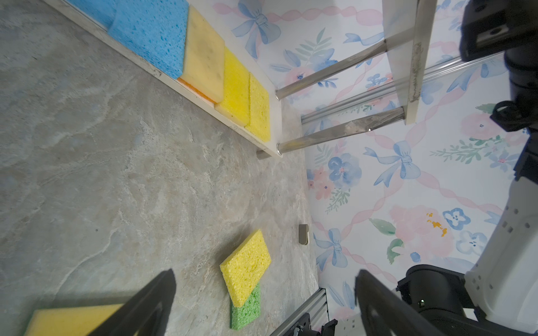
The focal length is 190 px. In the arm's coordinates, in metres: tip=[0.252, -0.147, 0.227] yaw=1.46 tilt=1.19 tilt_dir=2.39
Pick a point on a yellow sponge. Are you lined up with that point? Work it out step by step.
Yellow sponge: at (243, 267)
Where the gripper would land if lowered straight down: (96, 267)
Gap right in the picture ≈ 0.213 m
Gap up in the picture ≈ -0.012 m
Picture right, in the arm's axes = (cos(yaw), sin(yaw)) = (cos(1.46), sin(1.46)) = (0.111, 0.994)
Picture up, in the arm's axes = (-sin(yaw), cos(yaw)) = (-0.994, 0.111)
Move = gap right × picture right + gap up × picture up = 0.213 × (0.111, 0.994) + (-0.012) × (-0.994, 0.111) = (0.036, 0.210) m
Target = tip + move = (0.252, -0.147) + (0.036, 0.210) = (0.288, 0.063) m
Distance to move = √(0.036² + 0.210²) = 0.213 m
Lined up (within 0.02 m)? 0.213 ≥ 0.02, so no
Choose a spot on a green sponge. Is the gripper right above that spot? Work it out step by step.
Green sponge: at (243, 314)
Where the gripper would land if lowered straight down: (96, 267)
Gap right in the picture ≈ 0.240 m
Gap up in the picture ≈ -0.088 m
Picture right, in the arm's axes = (cos(yaw), sin(yaw)) = (cos(1.46), sin(1.46)) = (0.111, 0.994)
Picture up, in the arm's axes = (-sin(yaw), cos(yaw)) = (-0.994, 0.111)
Move = gap right × picture right + gap up × picture up = 0.240 × (0.111, 0.994) + (-0.088) × (-0.994, 0.111) = (0.114, 0.229) m
Target = tip + move = (0.252, -0.147) + (0.114, 0.229) = (0.366, 0.082) m
Distance to move = √(0.114² + 0.229²) = 0.256 m
Lined up (within 0.02 m)? 0.256 ≥ 0.02, so no
